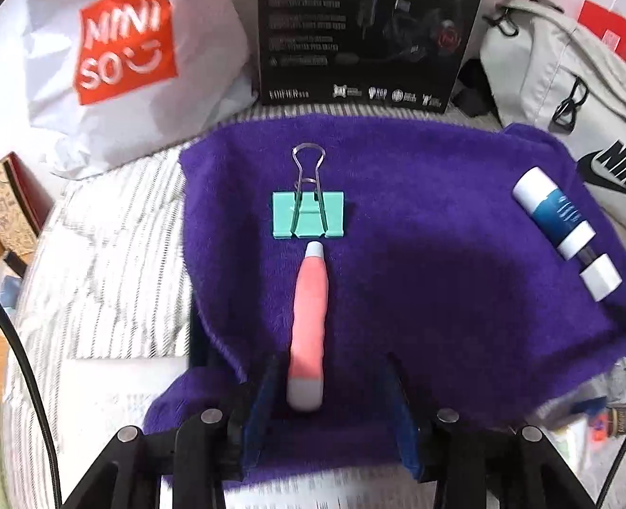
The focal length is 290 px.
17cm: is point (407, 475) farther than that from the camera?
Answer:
No.
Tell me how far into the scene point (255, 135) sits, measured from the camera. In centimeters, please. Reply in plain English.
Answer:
Maybe 19.4cm.
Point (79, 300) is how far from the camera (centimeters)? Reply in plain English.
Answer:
Roughly 15.5cm from the viewpoint.
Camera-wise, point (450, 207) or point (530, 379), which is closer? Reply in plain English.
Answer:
The closer one is point (530, 379).
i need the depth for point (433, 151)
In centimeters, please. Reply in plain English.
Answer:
Around 21.4cm.
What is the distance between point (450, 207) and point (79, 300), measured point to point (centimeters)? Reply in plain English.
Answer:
That's roughly 27.6cm.
